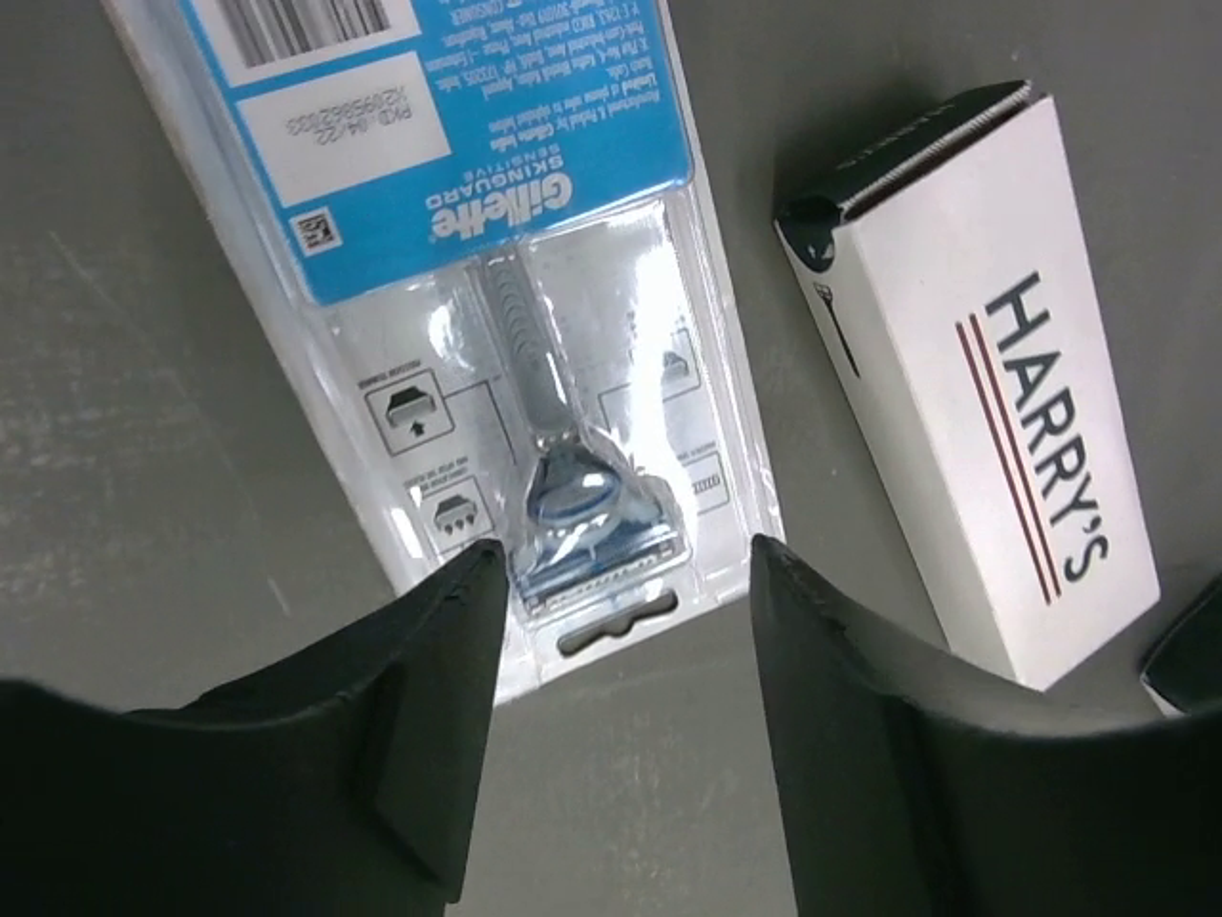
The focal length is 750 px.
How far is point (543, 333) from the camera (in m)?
0.170
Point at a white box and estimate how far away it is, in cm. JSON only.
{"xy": [936, 249], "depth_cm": 16.5}
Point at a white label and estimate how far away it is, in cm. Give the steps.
Position in the image: (358, 125)
Endpoints: (260, 156), (433, 101)
Apparent size = √((433 - 260)² + (156 - 101)²) = 182 px
Real size ≈ 3.2 cm
Distance = focal length × real size / apparent size = 750 × 3.2 / 182 = 13.2 cm
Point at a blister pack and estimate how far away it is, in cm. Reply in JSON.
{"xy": [455, 190], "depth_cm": 14.1}
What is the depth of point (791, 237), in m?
0.180
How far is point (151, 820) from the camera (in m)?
0.045
